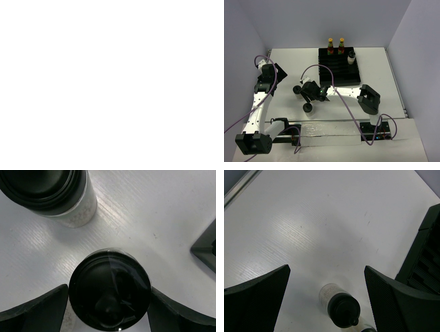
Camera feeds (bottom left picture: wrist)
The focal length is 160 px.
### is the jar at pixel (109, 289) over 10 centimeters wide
nope

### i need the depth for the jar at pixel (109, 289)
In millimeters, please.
116 millimeters from the camera.

